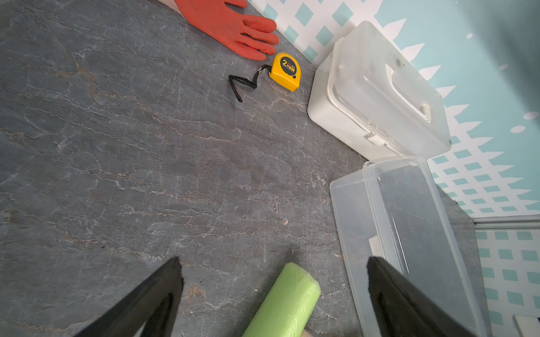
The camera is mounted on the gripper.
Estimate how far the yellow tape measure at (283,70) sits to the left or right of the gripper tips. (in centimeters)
2.0 centimeters to the right
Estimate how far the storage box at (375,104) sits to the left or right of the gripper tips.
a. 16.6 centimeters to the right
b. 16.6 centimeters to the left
a
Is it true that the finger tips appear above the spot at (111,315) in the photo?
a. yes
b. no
a
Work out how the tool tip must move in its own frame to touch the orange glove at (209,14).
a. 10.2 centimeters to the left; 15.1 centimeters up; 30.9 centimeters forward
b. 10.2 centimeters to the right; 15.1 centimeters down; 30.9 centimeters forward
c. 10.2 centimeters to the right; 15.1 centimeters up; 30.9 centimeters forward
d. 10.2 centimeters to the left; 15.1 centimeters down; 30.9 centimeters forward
a
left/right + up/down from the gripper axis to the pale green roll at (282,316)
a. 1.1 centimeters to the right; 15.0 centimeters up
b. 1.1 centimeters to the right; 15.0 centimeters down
b
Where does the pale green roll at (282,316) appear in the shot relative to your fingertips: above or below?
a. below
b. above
a
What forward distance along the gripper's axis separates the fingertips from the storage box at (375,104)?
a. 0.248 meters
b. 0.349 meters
a
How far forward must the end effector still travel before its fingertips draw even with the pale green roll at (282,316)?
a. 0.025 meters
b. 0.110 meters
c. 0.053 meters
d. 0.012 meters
c
